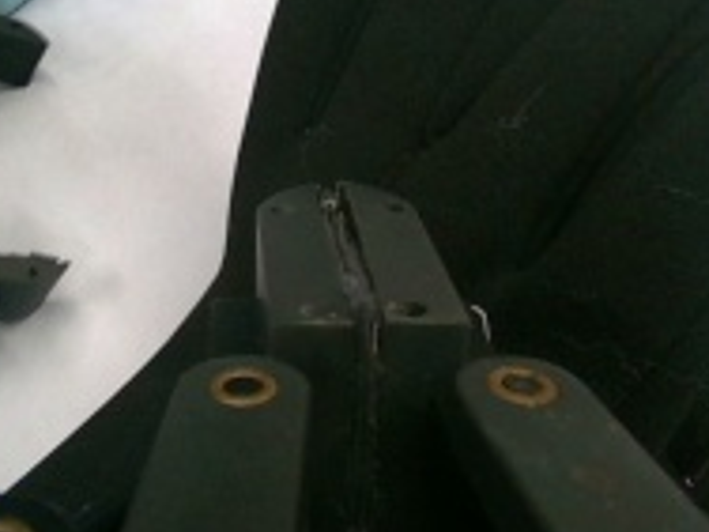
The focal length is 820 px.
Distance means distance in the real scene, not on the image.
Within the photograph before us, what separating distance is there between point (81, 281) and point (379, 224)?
0.511 ft

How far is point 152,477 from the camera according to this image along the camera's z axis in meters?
0.060

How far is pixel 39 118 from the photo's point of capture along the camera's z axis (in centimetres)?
25.9

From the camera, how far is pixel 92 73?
0.266 m

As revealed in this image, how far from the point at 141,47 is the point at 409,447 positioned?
22.3 centimetres

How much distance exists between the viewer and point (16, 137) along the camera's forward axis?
25.6cm

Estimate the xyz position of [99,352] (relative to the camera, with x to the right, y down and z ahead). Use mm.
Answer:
(-70, 24, 221)

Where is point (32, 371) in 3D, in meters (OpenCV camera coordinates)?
(-0.089, 0.029, 0.219)

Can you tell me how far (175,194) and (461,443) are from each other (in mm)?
183

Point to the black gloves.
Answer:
[590,133]

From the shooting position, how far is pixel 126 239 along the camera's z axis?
0.236 metres

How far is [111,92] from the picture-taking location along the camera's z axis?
26.2 cm

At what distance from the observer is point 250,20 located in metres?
0.272

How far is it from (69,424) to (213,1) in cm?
15.2

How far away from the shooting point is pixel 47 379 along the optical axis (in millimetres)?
218
